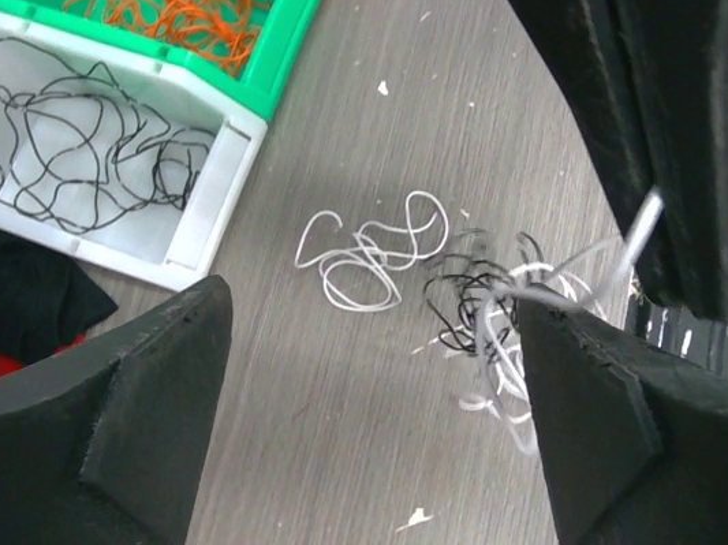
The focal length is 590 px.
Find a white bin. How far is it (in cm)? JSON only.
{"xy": [6, 88], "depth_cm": 36.8}
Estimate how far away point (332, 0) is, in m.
0.436
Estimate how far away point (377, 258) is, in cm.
39.0
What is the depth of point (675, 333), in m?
0.371
